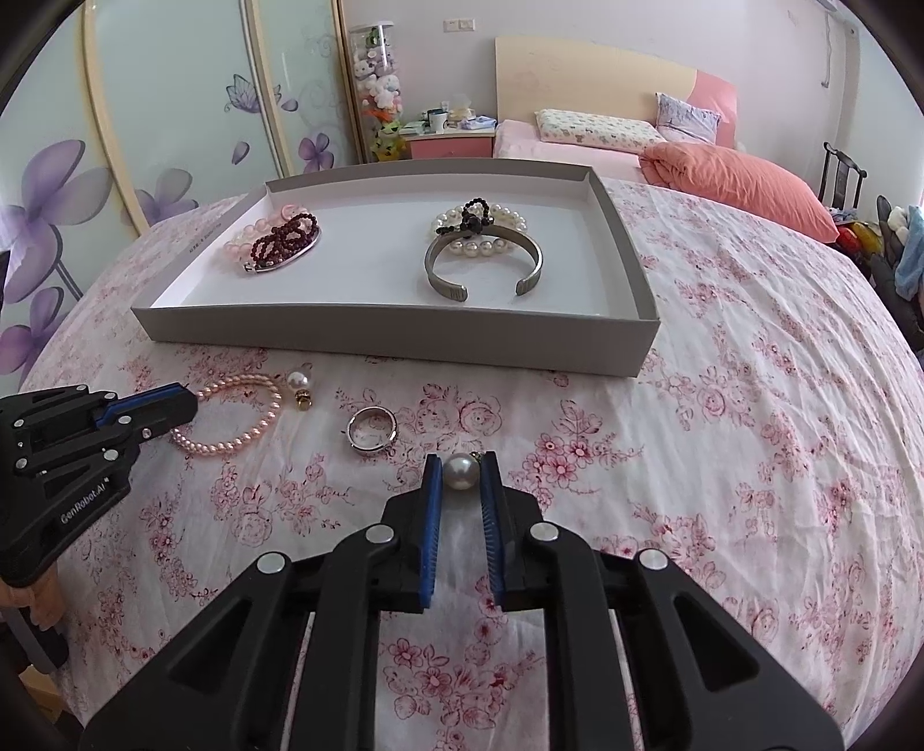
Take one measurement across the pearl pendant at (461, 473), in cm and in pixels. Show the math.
Actual size ≈ 1.3 cm
Endpoints: (461, 453), (461, 490)
Size in the image = 490 - 453 = 37 px
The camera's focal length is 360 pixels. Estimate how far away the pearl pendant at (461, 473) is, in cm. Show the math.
Distance from the camera = focal length * actual size / size in the image = 360 * 1.3 / 37 = 12.6 cm
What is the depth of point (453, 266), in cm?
21.2
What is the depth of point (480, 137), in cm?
153.0
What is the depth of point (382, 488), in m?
0.127
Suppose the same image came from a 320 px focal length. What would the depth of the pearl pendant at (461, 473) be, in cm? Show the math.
Distance from the camera = focal length * actual size / size in the image = 320 * 1.3 / 37 = 11.2 cm
